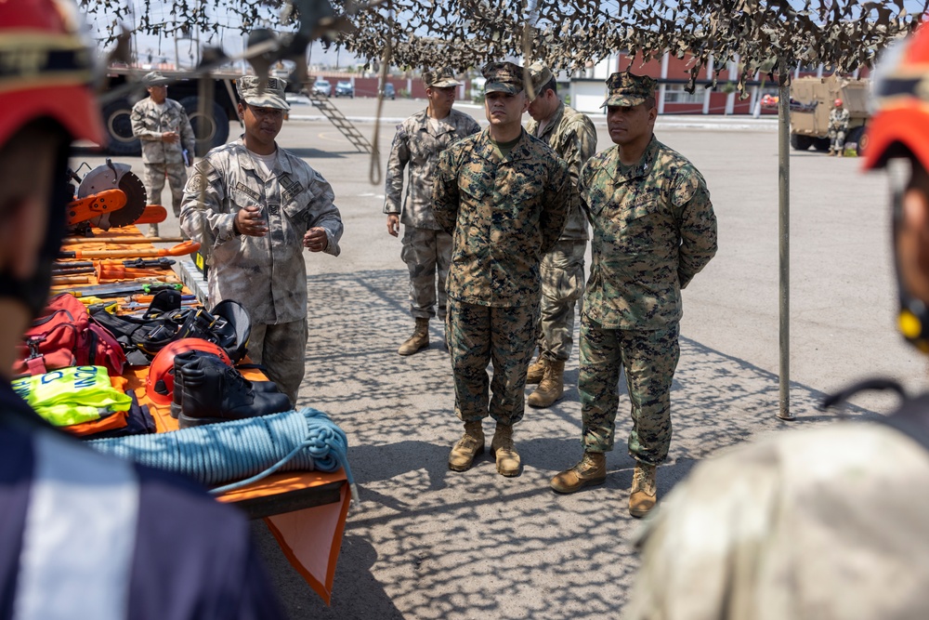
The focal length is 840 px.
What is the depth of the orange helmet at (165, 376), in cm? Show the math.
Edge pixels: (147, 394), (221, 347)
Real size ~ 36.7 cm
Size in pixels = sqrt((221 - 147)**2 + (394 - 347)**2) = 88 px
Depth = focal length * real size / size in pixels = 840 * 36.7 / 88 = 350.3 cm
